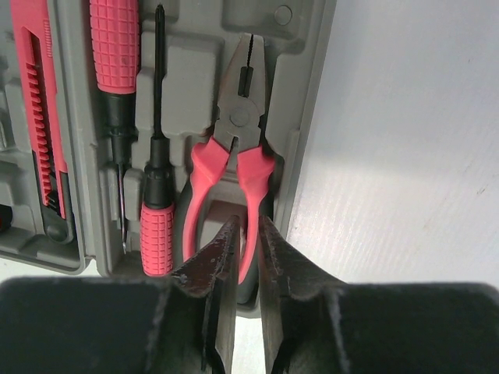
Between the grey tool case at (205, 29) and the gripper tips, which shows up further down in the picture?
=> the gripper tips
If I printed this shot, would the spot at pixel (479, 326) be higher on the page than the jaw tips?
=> no
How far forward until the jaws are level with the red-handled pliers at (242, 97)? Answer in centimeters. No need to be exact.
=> 5
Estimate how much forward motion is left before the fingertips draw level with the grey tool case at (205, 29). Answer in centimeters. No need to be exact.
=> 7
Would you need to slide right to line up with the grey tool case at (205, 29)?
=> no
